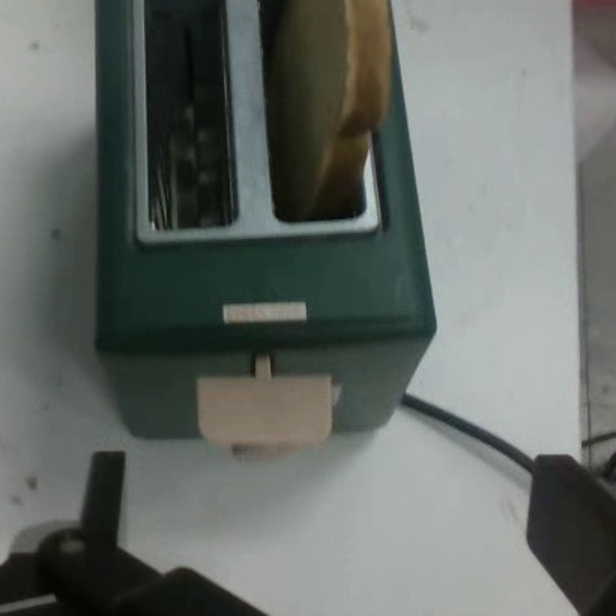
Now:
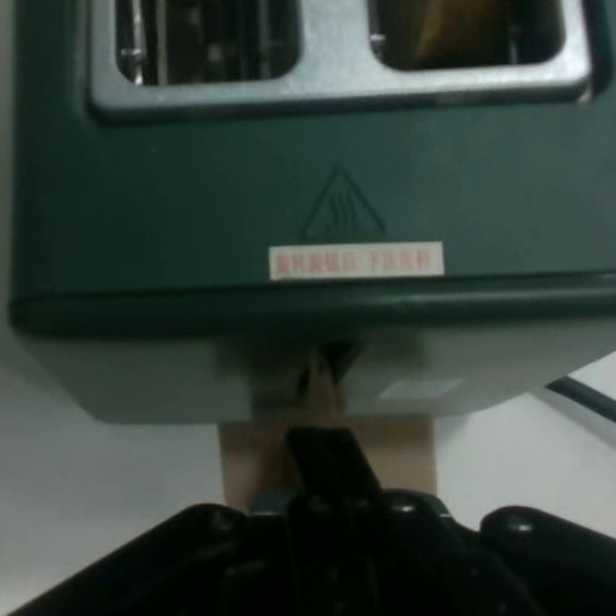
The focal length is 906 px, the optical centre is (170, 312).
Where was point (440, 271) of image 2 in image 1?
[304, 317]
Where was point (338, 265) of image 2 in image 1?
[256, 314]
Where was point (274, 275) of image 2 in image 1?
[225, 319]
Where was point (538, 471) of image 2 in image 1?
[422, 470]
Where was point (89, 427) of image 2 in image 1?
[127, 444]
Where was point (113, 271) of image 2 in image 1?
[147, 319]
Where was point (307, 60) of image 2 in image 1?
[241, 218]
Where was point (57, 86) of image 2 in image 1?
[120, 231]
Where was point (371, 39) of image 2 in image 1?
[272, 208]
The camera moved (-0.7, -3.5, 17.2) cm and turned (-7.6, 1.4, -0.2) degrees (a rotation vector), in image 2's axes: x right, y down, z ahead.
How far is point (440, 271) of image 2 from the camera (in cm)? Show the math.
Match in image 1: (304, 317)
Lens distortion: small
Corrected for the turn = (304, 317) rotated by (7.6, -1.4, 0.2) degrees = (283, 197)
Disparity in x = 283 - 440 = -157 px
Pixels from centre = 283 - 170 = 113 px
Depth = (focal length * move right - pixels from centre * move ahead) / disparity = (906 * (-0.7) - 113 * 17.2) / (-157) = (-634.2 - 1943.6) / (-157) = -2577.8 / (-157) = 16.4 cm
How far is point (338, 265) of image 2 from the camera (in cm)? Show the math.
Match in image 1: (256, 314)
Lens distortion: small
Corrected for the turn = (256, 314) rotated by (7.6, -1.4, 0.2) degrees = (235, 194)
Disparity in x = 235 - 338 = -103 px
Pixels from centre = 235 - 170 = 65 px
Depth = (focal length * move right - pixels from centre * move ahead) / disparity = (906 * (-0.7) - 65 * 17.2) / (-103) = (-634.2 - 1118) / (-103) = -1752.2 / (-103) = 17.0 cm
